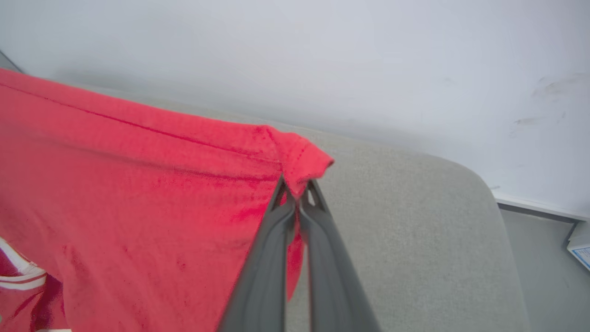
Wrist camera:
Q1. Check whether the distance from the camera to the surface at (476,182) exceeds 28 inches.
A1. nope

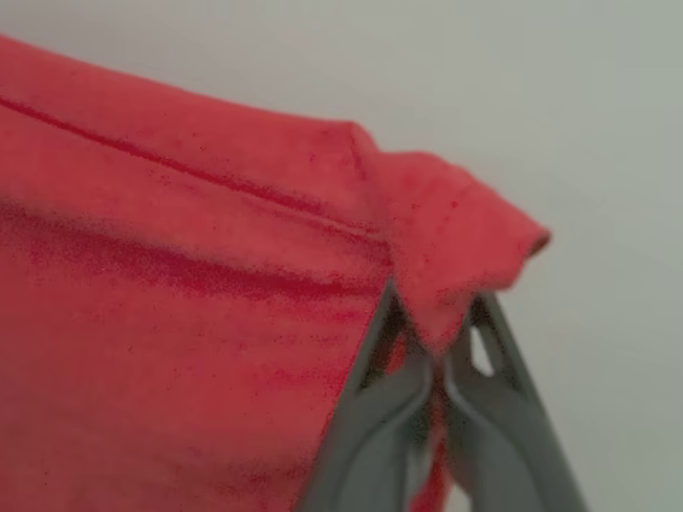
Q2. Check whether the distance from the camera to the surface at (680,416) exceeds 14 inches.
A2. nope

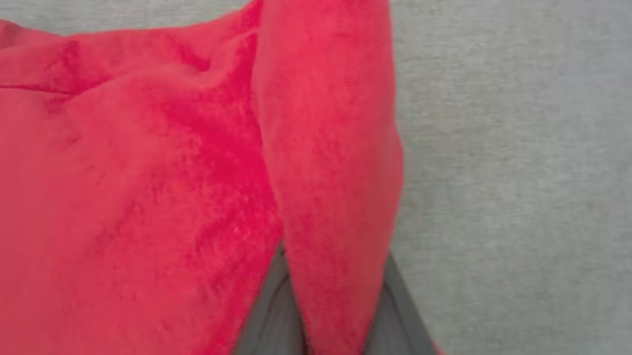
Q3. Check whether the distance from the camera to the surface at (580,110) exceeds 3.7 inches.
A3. yep

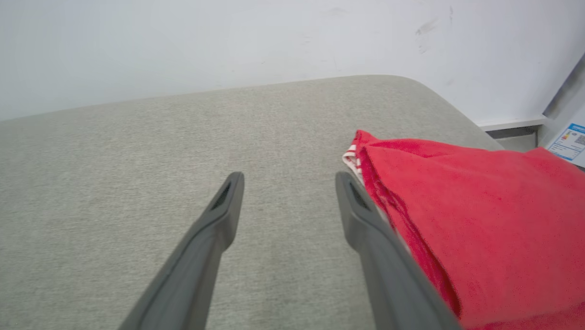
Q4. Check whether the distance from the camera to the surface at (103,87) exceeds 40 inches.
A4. nope

